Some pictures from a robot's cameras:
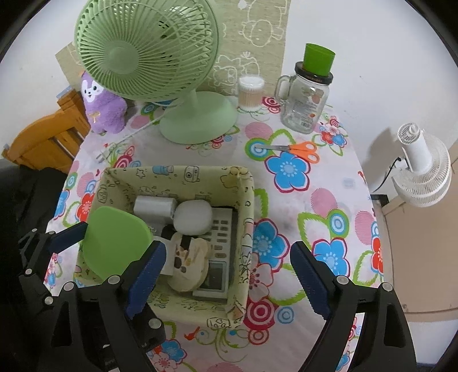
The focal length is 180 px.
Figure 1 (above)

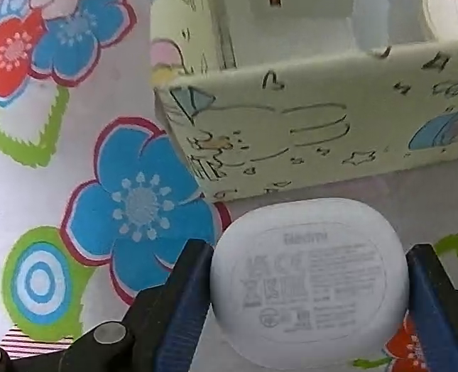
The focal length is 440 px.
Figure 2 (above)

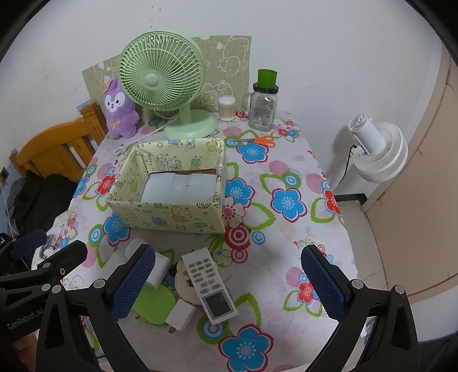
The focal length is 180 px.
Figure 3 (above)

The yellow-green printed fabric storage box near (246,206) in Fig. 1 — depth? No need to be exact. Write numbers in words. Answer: Seventeen centimetres.
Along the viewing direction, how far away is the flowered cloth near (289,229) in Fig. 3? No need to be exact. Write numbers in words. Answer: Thirty-two centimetres.
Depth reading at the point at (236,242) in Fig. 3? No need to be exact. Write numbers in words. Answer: Thirty-one centimetres.
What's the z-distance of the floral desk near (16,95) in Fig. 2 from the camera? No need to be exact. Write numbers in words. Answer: Twenty-four centimetres.
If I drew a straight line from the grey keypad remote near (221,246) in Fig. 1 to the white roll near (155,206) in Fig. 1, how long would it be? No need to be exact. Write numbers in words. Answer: Ten centimetres.
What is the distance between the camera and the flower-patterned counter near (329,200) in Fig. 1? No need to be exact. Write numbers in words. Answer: Twenty-seven centimetres.
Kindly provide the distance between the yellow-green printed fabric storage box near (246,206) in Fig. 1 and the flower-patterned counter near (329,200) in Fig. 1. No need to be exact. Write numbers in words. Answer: Nineteen centimetres.
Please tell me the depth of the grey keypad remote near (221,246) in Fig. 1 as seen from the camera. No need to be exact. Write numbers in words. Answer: Twenty-two centimetres.
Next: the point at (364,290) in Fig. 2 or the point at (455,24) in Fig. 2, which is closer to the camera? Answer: The point at (364,290) in Fig. 2.
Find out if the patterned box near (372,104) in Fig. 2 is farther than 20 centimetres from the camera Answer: No.
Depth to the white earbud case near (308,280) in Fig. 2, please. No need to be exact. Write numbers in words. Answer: Ten centimetres.
